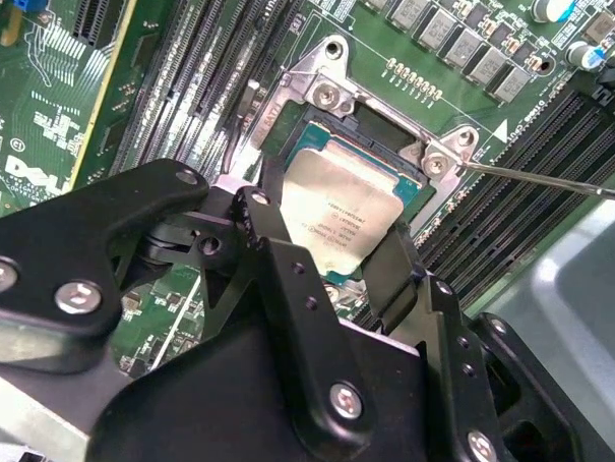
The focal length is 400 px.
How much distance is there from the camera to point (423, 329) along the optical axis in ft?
0.34

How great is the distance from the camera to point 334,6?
123mm

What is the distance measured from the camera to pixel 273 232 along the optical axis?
100mm

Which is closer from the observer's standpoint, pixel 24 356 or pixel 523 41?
pixel 24 356

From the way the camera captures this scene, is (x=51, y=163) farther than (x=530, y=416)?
Yes

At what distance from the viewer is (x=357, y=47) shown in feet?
0.42

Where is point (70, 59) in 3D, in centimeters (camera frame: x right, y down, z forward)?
(-7.9, -5.7, 13.2)

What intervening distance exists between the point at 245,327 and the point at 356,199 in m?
0.08

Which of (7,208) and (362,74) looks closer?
(362,74)

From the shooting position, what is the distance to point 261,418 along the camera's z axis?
0.200 feet

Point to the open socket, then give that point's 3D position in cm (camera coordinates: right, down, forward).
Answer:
[311,138], at (0.1, -3.1, 13.6)

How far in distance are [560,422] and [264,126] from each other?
0.390 feet

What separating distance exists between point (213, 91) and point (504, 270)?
0.14m

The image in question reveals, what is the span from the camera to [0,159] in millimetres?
150

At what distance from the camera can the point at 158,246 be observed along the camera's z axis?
0.321ft

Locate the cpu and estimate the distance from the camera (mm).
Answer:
[347, 211], 145 mm

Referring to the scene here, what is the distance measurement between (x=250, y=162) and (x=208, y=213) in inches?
1.90

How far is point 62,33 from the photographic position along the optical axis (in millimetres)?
127

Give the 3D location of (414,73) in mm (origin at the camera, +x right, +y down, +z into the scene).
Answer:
(35, -52, 133)
